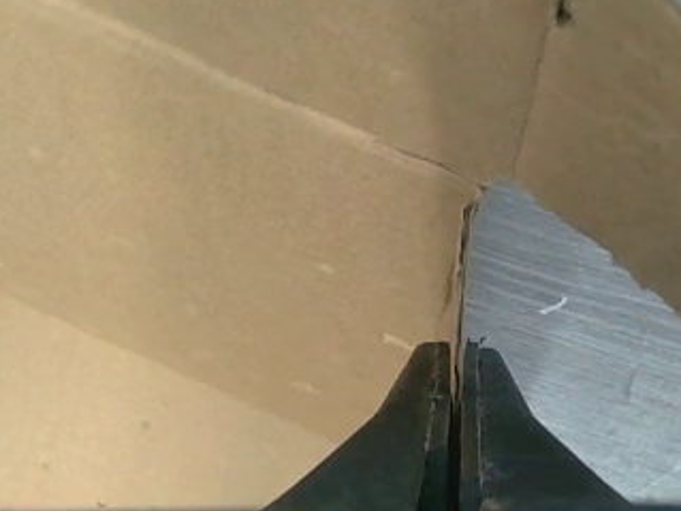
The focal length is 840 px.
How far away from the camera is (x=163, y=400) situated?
0.37 m

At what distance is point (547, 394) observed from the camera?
33.1 centimetres

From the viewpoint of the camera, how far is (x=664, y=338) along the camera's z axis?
32.2 centimetres

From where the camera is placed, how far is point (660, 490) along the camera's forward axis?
1.057 ft

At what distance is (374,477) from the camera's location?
8.7 centimetres

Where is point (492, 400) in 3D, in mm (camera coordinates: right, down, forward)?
(20, 19, 110)

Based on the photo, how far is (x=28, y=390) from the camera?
38.0 cm

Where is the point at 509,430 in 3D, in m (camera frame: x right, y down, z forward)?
(0.020, 0.021, 0.099)

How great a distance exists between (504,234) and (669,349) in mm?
81

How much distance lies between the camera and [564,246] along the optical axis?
13.01 inches

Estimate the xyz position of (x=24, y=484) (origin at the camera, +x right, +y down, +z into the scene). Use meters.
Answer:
(-0.133, 0.097, 0.378)

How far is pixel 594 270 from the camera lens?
12.91 inches

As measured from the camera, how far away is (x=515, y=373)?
0.33 m
